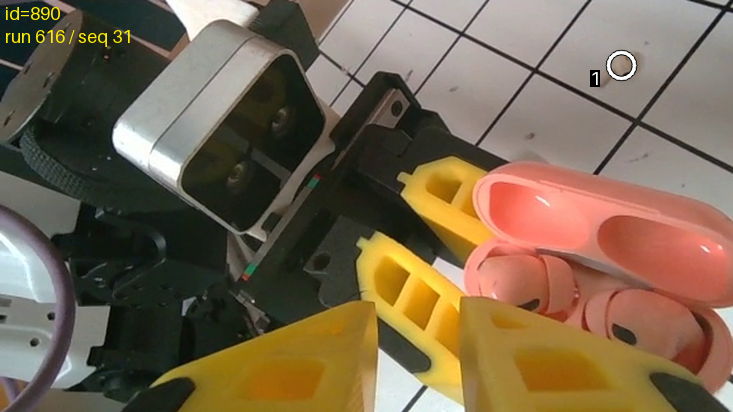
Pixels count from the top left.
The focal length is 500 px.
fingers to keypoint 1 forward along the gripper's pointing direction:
28.5 cm.
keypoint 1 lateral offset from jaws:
Right by 15.6 cm.
